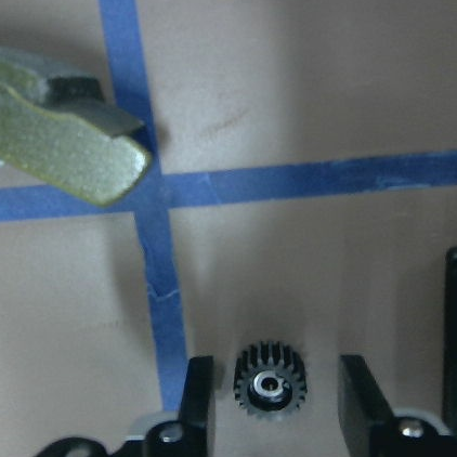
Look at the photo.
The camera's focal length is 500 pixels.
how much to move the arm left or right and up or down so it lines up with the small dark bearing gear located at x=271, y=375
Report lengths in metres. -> Left by 0.002 meters, up by 0.007 meters.
